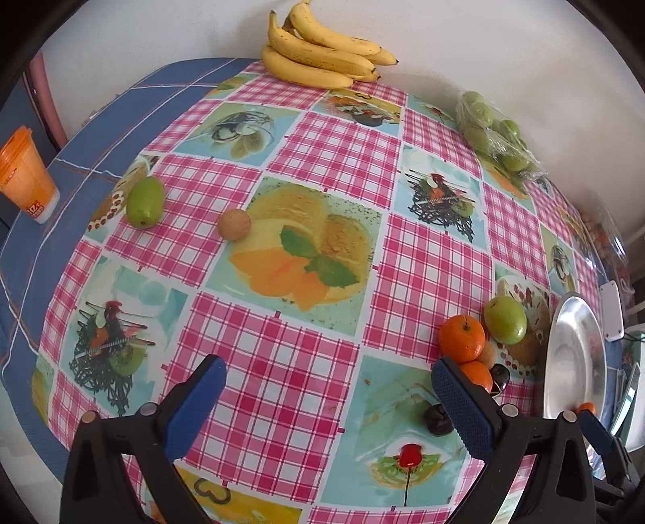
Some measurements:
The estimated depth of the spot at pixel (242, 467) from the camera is 5.0 in.
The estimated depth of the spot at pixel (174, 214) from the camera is 7.4 in.
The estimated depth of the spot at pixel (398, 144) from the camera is 10.4 in.
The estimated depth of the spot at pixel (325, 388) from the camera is 6.2 in.
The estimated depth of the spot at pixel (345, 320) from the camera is 7.0 in.
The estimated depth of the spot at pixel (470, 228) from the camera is 9.3 in.
